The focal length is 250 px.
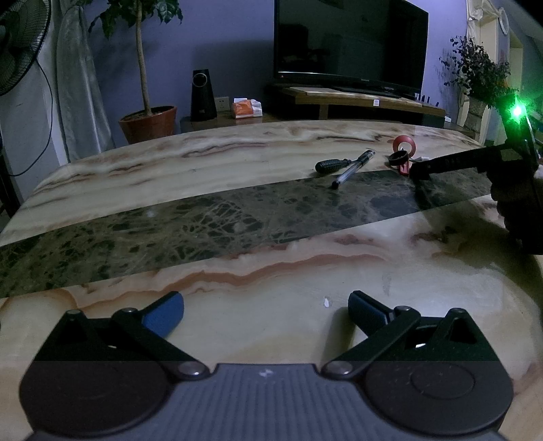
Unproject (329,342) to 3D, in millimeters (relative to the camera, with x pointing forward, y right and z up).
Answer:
(134, 36, -63)

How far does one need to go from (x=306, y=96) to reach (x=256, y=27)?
1.987ft

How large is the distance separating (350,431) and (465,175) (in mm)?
486

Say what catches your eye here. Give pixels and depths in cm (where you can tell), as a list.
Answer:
- potted plant (149, 122): 80.7 cm
- television (350, 44): 97.3 cm
- red scoop (405, 144)
- black speaker (203, 97): 100.5 cm

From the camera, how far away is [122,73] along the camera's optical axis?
961 mm

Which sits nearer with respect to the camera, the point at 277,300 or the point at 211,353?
the point at 211,353

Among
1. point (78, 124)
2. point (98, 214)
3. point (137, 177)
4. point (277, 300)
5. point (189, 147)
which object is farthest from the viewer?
point (78, 124)

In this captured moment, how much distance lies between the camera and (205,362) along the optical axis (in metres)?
0.124

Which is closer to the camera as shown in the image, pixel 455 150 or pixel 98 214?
pixel 98 214

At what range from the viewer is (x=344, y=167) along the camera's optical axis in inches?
12.59

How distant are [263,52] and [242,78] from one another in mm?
204

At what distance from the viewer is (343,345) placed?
13.2 centimetres

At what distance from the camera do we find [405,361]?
5.4cm

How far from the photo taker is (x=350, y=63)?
1043mm

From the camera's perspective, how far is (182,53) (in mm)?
1017

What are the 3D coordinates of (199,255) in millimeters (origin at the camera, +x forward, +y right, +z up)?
(192, -54, -17)

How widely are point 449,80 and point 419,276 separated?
250.0 cm

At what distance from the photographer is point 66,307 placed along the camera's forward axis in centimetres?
14.3
